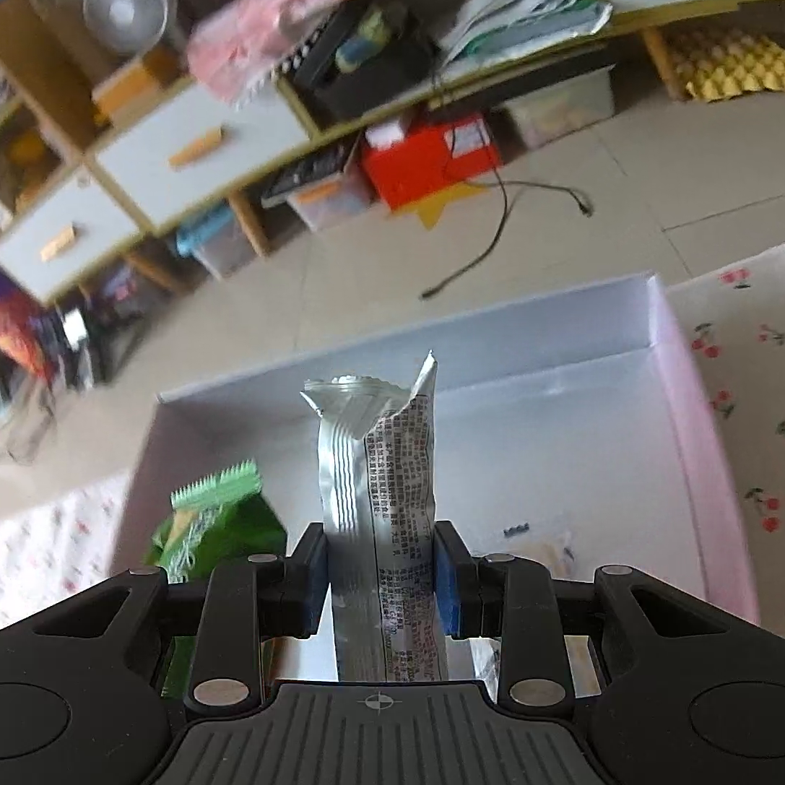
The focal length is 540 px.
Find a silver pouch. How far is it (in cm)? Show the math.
Location: (377, 430)
Endpoints: (323, 521), (434, 517)
Span in pixels = √((434 − 323)² + (521 − 517)²) = 111 px
Physical span ≈ 2.6 cm
Distance from the camera = focal length × physical span ÷ span in pixels = 540 × 2.6 ÷ 111 = 12.6 cm
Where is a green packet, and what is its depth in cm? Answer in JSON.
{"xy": [220, 518], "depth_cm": 15.3}
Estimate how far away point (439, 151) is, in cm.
84.9
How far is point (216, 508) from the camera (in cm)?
15.6
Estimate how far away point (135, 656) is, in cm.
6.5
